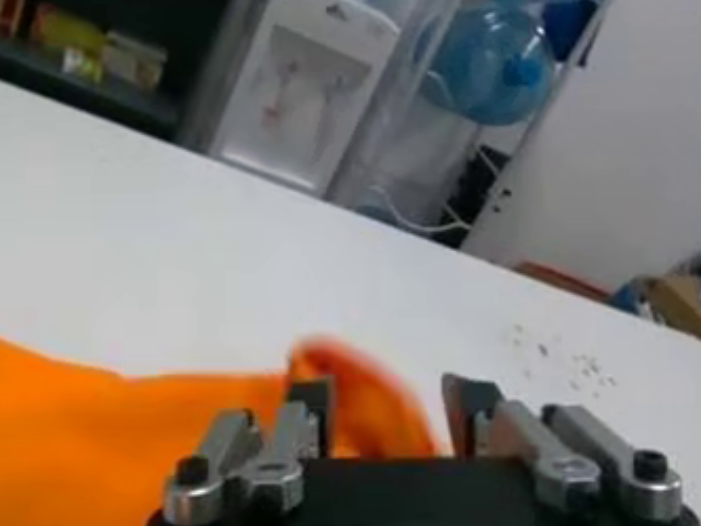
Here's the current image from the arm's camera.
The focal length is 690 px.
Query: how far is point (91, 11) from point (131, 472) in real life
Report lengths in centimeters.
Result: My estimate is 170.5 cm.
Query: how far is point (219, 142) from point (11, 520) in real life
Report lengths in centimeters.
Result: My estimate is 138.9 cm.
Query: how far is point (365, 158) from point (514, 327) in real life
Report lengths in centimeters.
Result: My estimate is 133.8 cm.
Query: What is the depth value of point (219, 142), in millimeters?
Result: I'd estimate 1573 mm.
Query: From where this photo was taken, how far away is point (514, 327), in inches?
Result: Roughly 23.6 in.
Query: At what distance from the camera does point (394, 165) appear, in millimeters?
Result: Estimated at 2073 mm.
